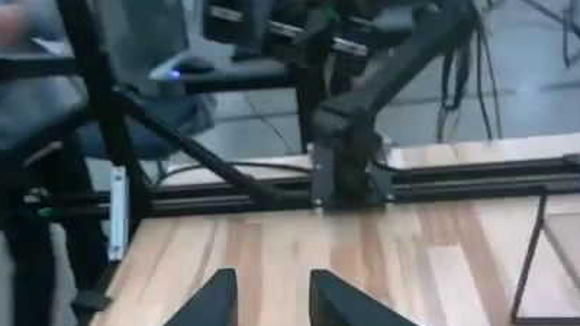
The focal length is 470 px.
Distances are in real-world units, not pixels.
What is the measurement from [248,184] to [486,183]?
364 mm

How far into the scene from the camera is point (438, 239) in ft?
2.214

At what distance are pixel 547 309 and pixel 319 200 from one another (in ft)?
1.077

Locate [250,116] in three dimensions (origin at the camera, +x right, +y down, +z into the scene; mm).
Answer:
(-240, -264, 2748)

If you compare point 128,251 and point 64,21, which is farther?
point 128,251

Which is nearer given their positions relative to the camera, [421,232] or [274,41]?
[274,41]

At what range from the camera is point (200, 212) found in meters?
0.789

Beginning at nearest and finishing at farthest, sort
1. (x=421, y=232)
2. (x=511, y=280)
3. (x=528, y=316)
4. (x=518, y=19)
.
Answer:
(x=528, y=316), (x=511, y=280), (x=421, y=232), (x=518, y=19)

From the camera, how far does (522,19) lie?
4096 mm

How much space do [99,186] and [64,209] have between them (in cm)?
9.4

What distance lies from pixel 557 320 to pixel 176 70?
98.4cm

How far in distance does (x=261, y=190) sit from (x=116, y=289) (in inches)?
10.74

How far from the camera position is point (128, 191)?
30.15 inches

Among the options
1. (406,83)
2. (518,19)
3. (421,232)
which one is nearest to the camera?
(421,232)

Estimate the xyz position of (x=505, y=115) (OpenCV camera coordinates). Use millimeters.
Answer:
(1180, -256, 2817)

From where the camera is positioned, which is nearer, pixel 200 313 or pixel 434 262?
pixel 200 313

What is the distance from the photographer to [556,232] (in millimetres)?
445

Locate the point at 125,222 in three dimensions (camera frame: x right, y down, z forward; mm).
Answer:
(-266, 95, 729)

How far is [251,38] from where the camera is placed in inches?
20.53

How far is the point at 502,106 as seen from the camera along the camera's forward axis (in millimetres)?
2905

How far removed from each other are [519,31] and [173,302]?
3.969 m

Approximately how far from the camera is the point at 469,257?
0.640 metres

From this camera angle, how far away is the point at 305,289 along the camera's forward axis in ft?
2.017
